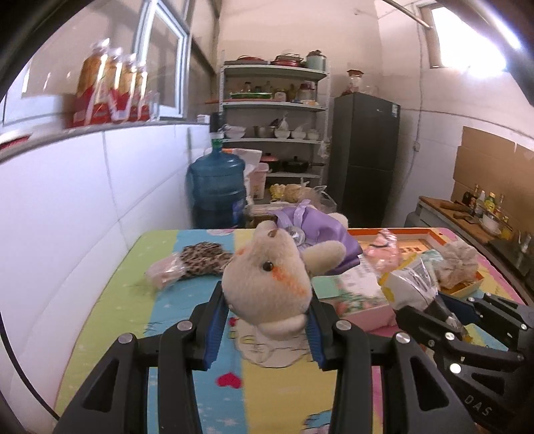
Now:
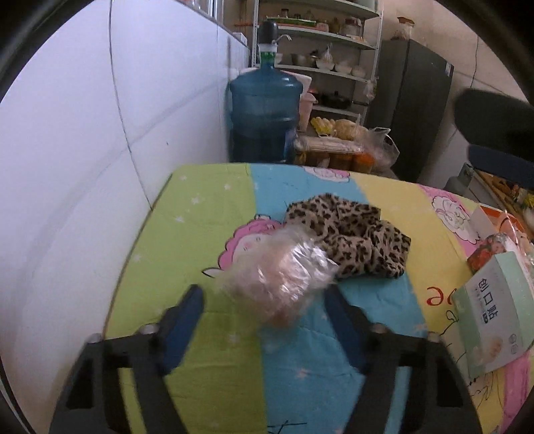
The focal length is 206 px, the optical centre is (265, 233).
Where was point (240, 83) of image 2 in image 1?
[197, 167]
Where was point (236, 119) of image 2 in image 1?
[196, 196]
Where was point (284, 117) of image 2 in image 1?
[232, 191]
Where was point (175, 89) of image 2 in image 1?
[142, 185]
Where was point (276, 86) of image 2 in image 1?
[223, 167]
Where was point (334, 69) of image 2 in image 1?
[290, 136]
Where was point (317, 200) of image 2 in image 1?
[197, 244]
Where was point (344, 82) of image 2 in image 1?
[302, 147]
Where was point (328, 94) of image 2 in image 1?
[288, 160]
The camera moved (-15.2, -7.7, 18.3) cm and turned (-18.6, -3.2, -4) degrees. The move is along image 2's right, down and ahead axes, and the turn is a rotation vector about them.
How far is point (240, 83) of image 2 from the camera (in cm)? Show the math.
Match in image 1: (197, 167)
Lens distortion: too large to triangulate
Depth by eye ≈ 55.8 cm
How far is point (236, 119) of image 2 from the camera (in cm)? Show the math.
Match in image 1: (196, 196)
Lens distortion: too large to triangulate
Depth by eye ≈ 66.5 cm
